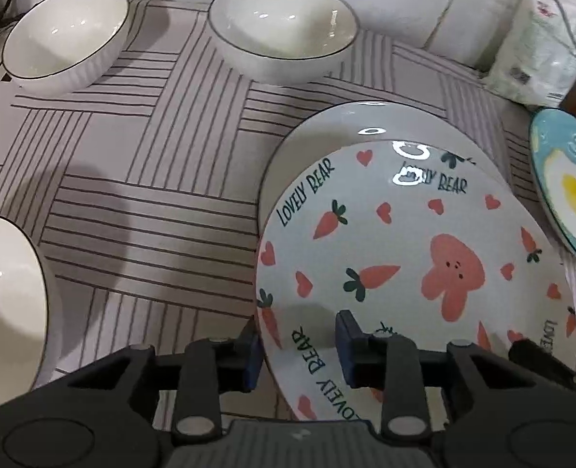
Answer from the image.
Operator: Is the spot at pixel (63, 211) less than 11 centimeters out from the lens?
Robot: No.
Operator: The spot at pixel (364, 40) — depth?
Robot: About 33.2 centimeters.
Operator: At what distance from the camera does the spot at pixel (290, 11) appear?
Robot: About 28.2 centimeters.
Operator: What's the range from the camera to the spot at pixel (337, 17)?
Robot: About 27.0 centimeters.
